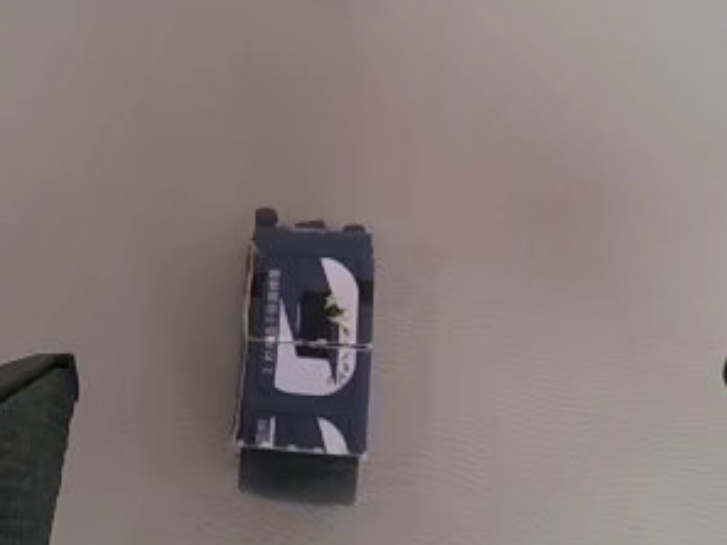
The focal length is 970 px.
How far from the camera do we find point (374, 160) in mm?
132

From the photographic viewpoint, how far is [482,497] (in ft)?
0.39

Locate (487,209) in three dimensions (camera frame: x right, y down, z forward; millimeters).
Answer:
(16, -8, 131)

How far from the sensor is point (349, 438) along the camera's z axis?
0.11m

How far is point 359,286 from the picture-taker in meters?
0.12

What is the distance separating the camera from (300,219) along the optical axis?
0.13 m

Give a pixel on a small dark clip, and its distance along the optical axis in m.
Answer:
(308, 357), 0.116 m

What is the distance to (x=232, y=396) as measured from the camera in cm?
12.1

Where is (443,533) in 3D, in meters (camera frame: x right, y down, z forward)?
(0.010, 0.032, 0.117)

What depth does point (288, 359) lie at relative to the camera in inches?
4.54

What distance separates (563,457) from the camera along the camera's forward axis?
121 mm

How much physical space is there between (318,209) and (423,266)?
0.052 feet
